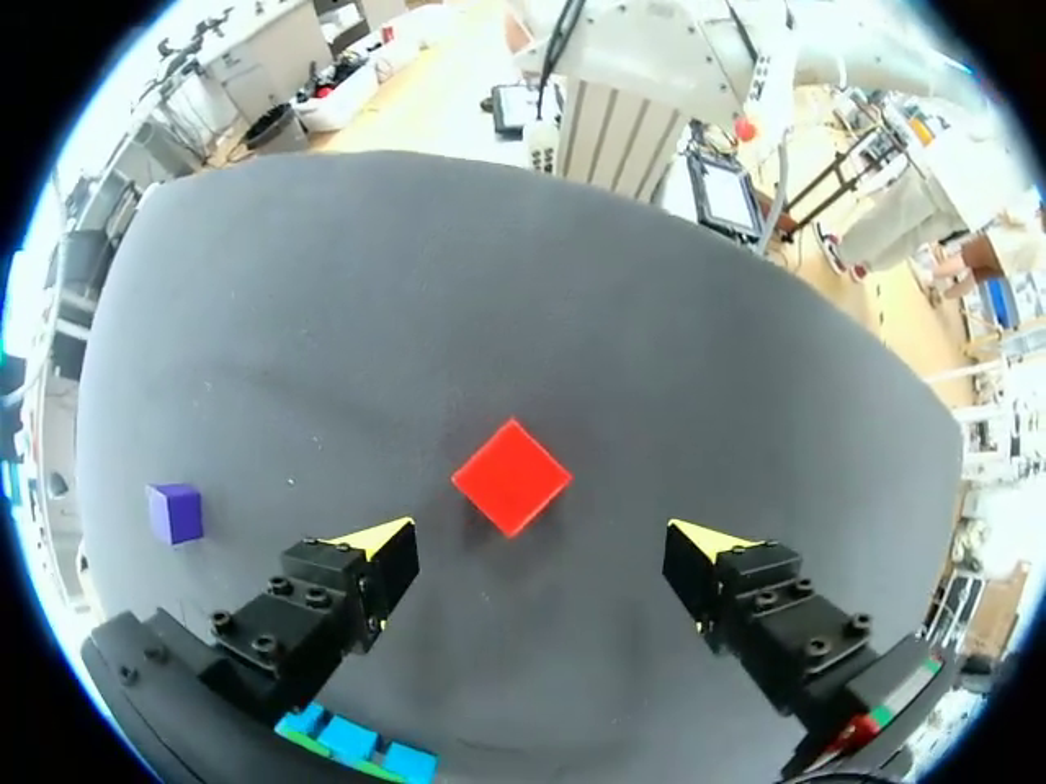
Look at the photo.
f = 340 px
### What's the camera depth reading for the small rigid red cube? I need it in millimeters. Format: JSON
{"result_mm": 113}

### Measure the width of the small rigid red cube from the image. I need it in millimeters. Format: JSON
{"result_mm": 30}

